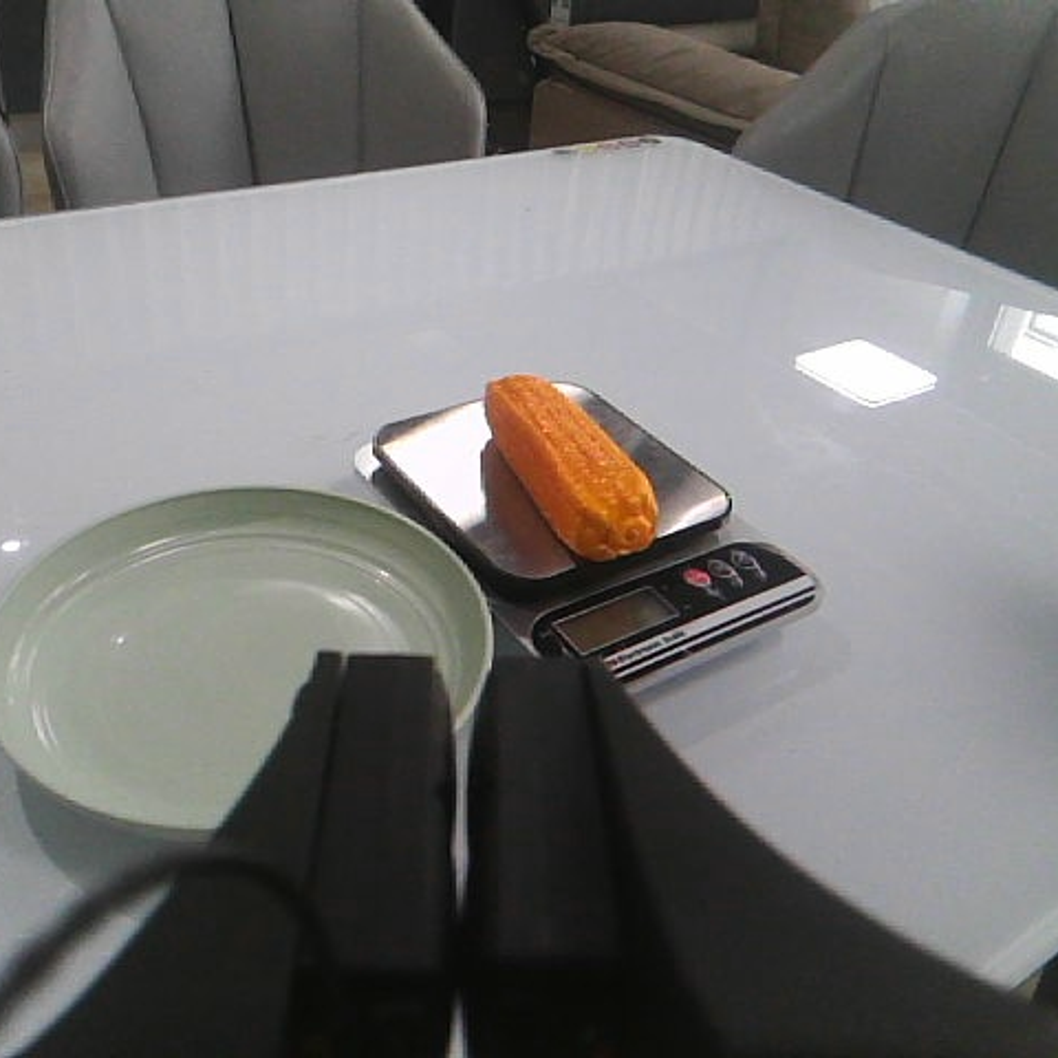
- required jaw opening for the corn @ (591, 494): 2 in
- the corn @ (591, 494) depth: 18 in
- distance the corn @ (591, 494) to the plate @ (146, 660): 8 in
